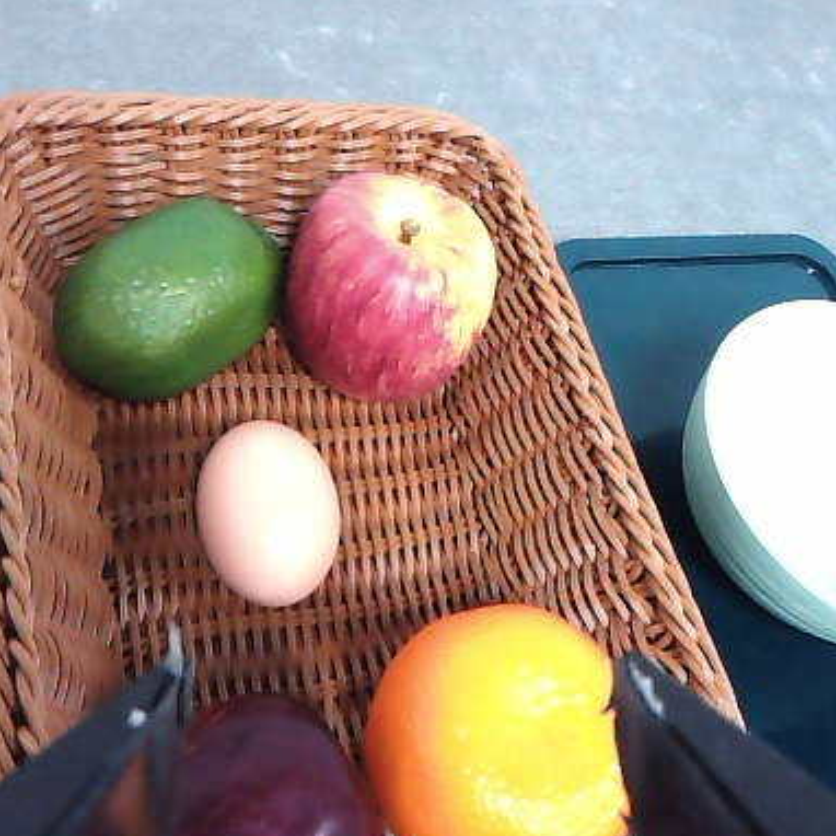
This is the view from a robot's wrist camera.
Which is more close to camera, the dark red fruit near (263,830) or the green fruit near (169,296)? dark red fruit
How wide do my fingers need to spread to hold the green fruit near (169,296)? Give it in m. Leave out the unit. 0.053
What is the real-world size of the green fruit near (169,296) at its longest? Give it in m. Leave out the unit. 0.078
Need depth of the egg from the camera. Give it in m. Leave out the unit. 0.296
